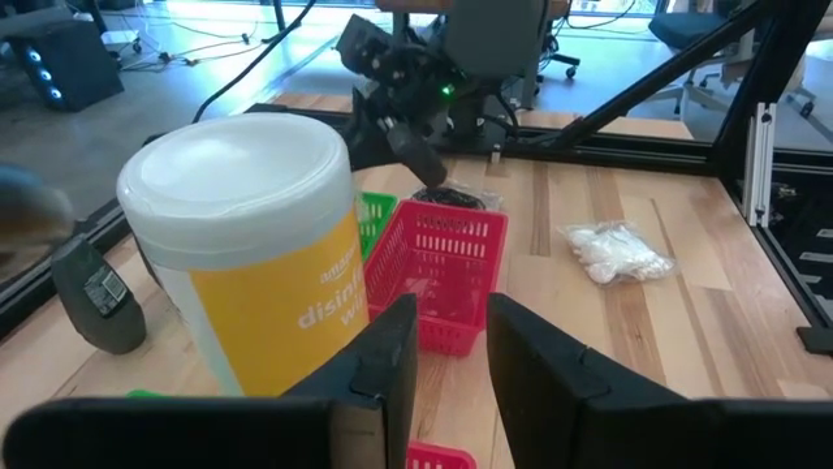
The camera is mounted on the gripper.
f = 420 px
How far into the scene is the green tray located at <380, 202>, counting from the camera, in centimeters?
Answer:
46
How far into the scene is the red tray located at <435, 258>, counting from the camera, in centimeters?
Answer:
46
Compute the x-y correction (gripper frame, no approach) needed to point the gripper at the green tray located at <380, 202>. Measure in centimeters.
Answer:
left: 5, down: 6
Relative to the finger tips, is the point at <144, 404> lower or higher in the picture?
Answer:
lower
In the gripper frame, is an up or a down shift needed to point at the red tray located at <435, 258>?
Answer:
down
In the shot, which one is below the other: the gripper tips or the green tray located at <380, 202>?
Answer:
the gripper tips
